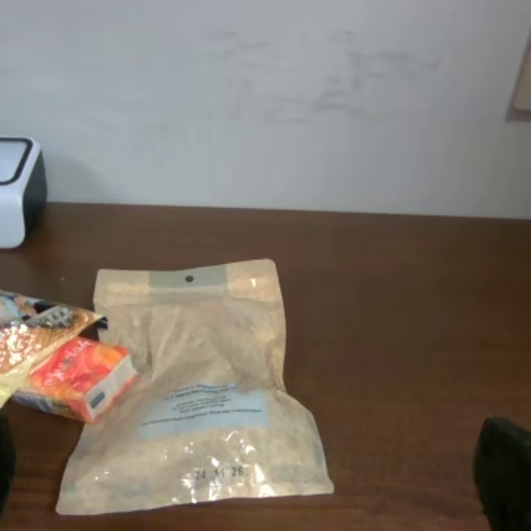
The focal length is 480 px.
Sweeping across the image from its right edge, which of the beige pouch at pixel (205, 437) or the packet at pixel (87, 373) would the gripper draw level with first?
Answer:
the beige pouch
Which direction, right or left from the camera's perspective, does the beige pouch travel if someone pushes it directly away from the packet at pixel (87, 373)?
Answer:
right
